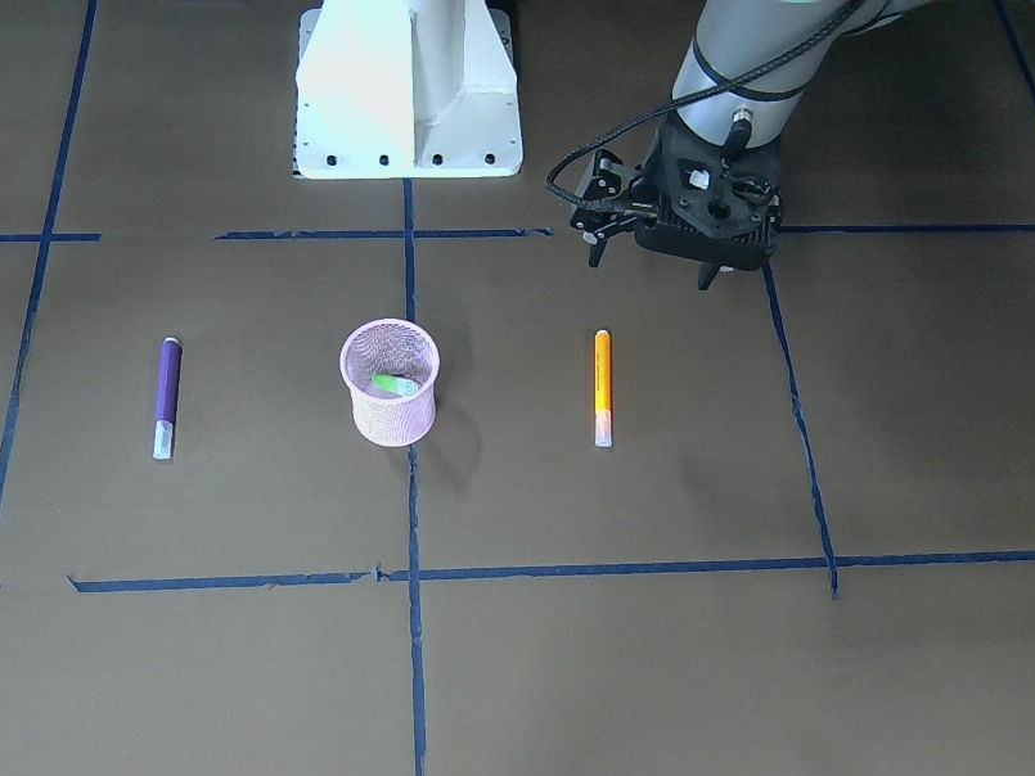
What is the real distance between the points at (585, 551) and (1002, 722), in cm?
40.5
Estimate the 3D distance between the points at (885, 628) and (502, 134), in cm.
68.3
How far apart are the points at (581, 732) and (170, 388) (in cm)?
52.0
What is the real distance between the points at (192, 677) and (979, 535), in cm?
76.4
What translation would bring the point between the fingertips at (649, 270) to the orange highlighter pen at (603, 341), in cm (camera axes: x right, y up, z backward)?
-0.6, -2.6, -21.9
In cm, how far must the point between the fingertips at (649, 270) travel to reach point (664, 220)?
17.9
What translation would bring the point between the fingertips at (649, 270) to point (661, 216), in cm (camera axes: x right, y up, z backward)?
-2.8, -0.7, 17.7
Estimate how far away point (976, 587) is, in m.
0.85
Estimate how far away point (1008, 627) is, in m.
0.84
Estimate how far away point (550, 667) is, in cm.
80.5
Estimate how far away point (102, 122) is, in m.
1.04
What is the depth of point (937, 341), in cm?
96.8
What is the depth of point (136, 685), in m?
0.78
